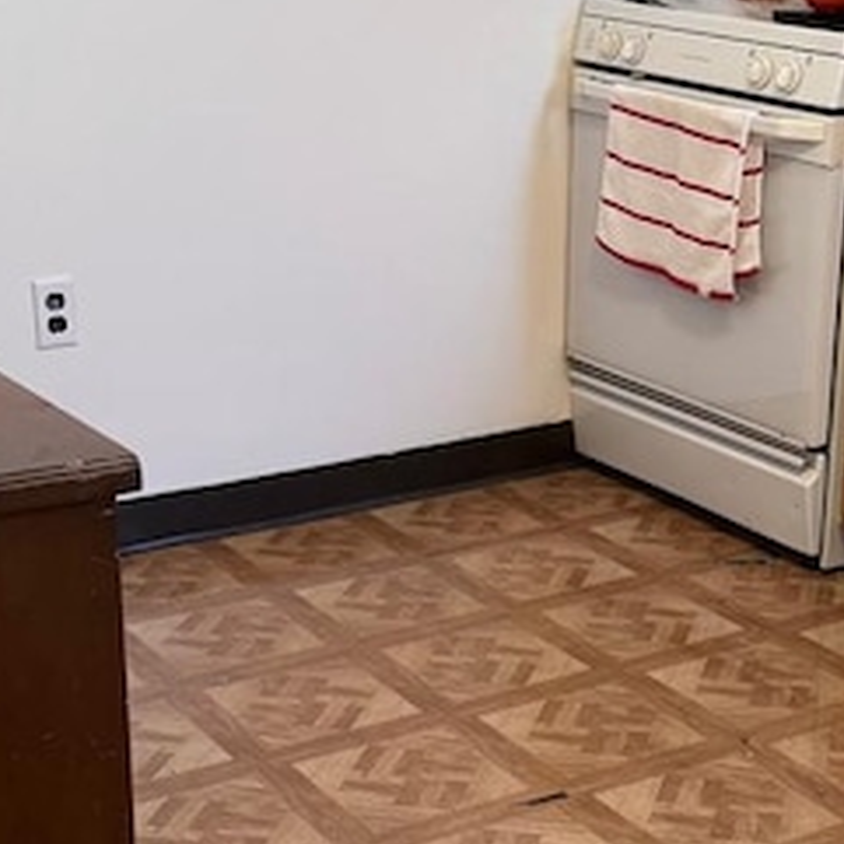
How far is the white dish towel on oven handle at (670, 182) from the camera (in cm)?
346.1
